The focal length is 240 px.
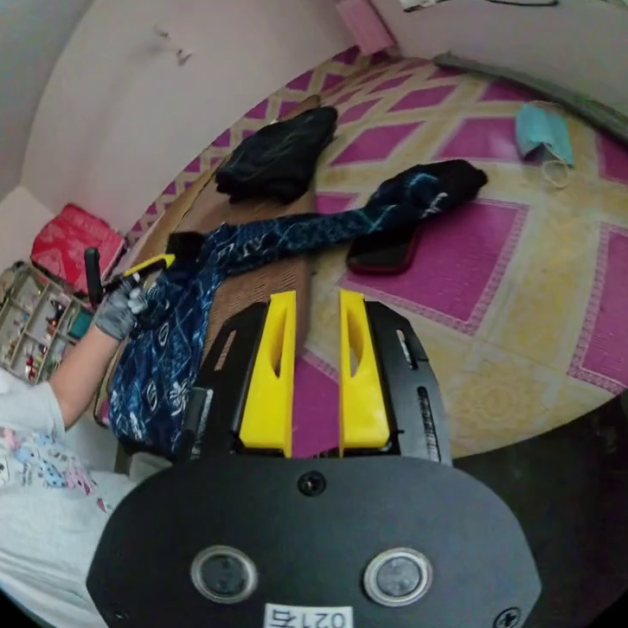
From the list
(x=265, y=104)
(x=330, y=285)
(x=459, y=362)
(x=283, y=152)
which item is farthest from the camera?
(x=265, y=104)

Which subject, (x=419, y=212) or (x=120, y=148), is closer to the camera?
(x=419, y=212)

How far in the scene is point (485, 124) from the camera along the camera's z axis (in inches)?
13.42

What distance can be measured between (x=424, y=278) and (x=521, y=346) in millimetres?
141

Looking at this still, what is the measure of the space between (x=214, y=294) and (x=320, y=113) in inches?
23.93

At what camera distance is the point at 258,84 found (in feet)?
4.460

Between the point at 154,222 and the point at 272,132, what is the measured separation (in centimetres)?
253.2

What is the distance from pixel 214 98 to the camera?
4.680 ft

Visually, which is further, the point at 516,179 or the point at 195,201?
the point at 195,201

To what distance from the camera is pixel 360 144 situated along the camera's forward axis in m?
0.566

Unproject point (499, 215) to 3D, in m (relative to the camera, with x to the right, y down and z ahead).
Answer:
(0.250, -0.127, 0.253)

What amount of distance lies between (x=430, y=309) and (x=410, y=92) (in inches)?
34.63

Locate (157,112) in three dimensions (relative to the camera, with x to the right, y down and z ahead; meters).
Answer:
(-1.430, -1.767, 1.438)

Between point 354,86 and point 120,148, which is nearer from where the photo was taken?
point 354,86

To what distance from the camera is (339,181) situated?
521mm

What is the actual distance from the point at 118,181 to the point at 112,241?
33.57 inches

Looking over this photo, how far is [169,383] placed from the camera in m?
0.485

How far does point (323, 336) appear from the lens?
33.7 cm

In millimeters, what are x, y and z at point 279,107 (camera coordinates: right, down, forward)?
(-286, -1642, 1515)

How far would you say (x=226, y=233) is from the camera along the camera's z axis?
0.667 m

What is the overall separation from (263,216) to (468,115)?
1.925ft

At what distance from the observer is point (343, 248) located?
395 mm

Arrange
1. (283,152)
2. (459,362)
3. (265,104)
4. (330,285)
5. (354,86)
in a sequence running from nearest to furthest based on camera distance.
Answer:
(459,362), (330,285), (283,152), (354,86), (265,104)
